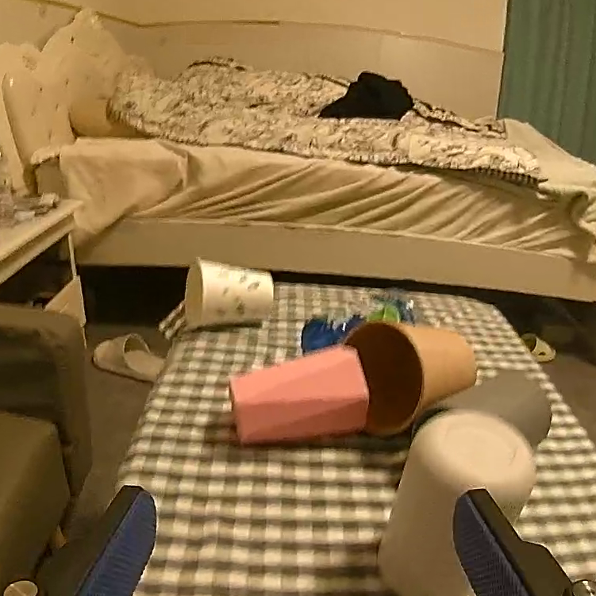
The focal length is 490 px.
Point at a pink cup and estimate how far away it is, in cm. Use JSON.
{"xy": [298, 396], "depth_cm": 34.9}
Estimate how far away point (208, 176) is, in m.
1.268
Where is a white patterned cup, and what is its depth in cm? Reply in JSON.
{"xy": [231, 293], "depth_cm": 48.6}
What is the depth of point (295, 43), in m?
2.303
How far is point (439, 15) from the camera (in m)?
2.183
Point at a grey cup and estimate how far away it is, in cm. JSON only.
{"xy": [517, 400], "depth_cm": 33.5}
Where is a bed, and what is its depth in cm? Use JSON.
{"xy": [338, 198], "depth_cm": 129.4}
